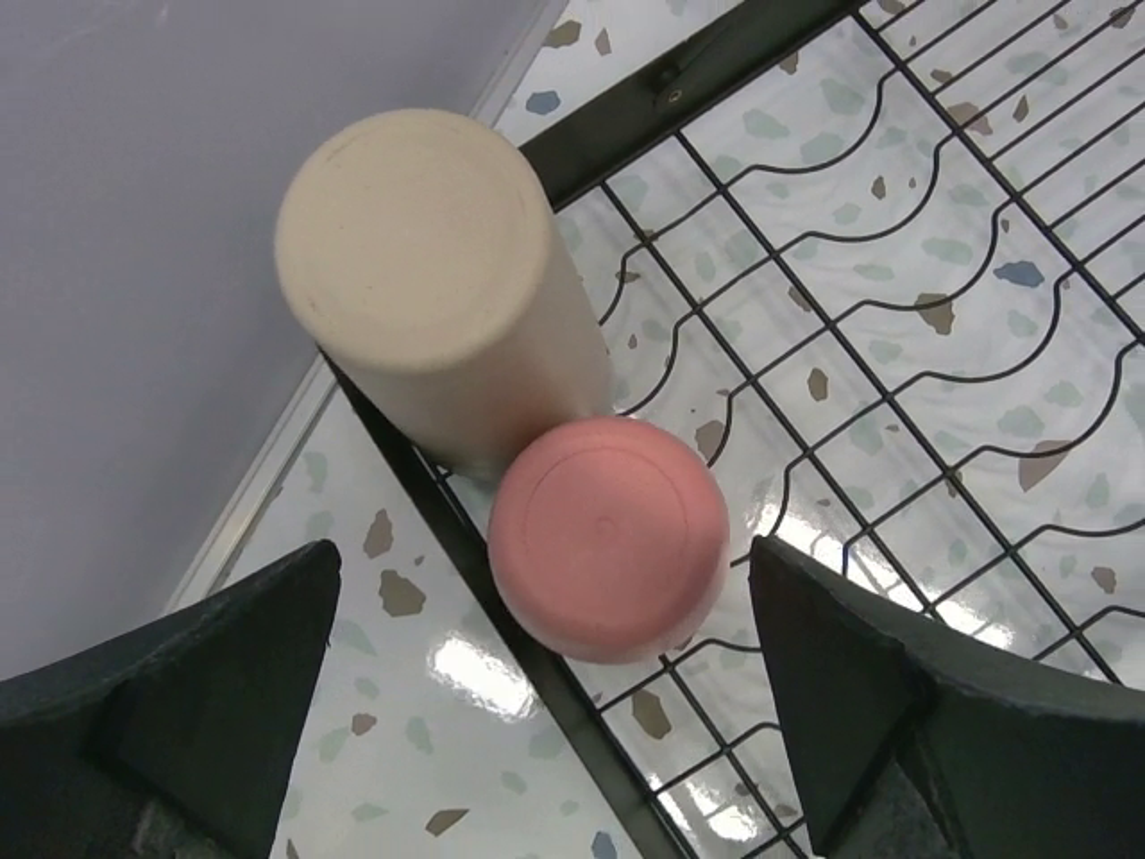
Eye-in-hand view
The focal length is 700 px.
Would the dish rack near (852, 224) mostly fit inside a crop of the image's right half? yes
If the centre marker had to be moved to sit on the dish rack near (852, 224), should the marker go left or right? right
